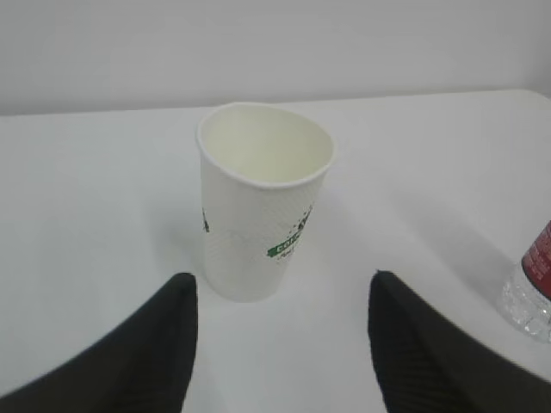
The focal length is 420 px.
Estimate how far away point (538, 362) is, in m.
0.286
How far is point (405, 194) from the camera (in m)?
0.421
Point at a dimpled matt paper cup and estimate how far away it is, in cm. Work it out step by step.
Location: (267, 157)
Opposite edges: (208, 280), (279, 109)
Apparent size = √((279 - 208)² + (280 - 109)²) = 185 px
Actual size ≈ 12.4 cm
Depth = focal length · actual size / apparent size = 420 · 12.4 / 185 = 28.2 cm
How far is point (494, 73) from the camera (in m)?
0.712
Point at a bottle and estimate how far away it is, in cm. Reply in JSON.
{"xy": [527, 292], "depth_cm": 29.6}
